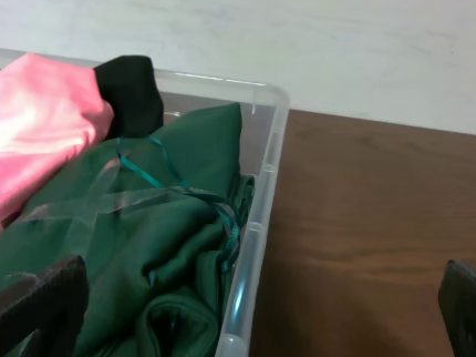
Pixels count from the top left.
What's the along-axis gap between the gripper tips and the black garment at (x=126, y=73)?
A) 0.12 m B) 0.24 m C) 0.48 m
B
Tell me the distance from the viewpoint to the green garment at (x=148, y=244).
A) 0.13 m B) 0.22 m
A
Exercise: find the lateral displacement from the fingertips to the black garment at (x=126, y=73).
A) right: 0.12 m B) left: 0.12 m
B
Determine whether the gripper is lined up with the container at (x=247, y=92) to a tolerance of 0.04 m.
A) Yes B) No
A
I want to know how far the container is from the camera.
A) 0.32 m B) 0.55 m C) 0.93 m
A
